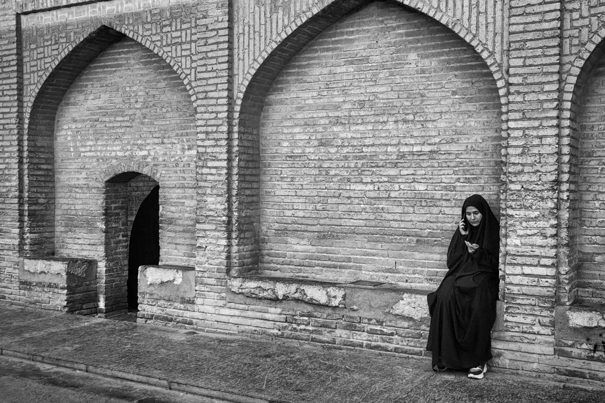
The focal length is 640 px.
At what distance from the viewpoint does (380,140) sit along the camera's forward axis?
6.49 metres

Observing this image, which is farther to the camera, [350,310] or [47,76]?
[47,76]

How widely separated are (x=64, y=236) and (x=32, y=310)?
1.04 meters

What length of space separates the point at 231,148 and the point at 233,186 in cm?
42

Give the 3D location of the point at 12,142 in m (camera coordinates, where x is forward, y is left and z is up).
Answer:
(8.44, 3.81, 0.78)

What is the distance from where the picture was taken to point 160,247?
805 centimetres

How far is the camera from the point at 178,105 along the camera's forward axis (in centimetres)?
759

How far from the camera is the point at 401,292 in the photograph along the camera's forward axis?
608 centimetres

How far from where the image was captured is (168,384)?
5351mm

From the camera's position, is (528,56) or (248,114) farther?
(248,114)

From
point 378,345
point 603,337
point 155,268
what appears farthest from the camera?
point 155,268

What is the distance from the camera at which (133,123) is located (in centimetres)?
793

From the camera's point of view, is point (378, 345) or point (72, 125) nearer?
point (378, 345)

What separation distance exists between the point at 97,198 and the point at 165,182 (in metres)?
1.13

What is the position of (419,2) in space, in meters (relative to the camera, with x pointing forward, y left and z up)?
(5.89, -1.08, 1.84)

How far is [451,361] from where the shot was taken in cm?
544

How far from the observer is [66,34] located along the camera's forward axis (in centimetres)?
798

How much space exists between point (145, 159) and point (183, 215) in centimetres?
87

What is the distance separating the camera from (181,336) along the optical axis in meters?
6.91

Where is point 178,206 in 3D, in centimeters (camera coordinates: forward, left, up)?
(767, 148, -6)

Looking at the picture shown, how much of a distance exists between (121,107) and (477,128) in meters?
4.43

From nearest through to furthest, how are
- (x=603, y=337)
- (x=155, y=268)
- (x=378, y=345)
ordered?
(x=603, y=337) → (x=378, y=345) → (x=155, y=268)

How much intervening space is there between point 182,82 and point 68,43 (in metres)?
1.70
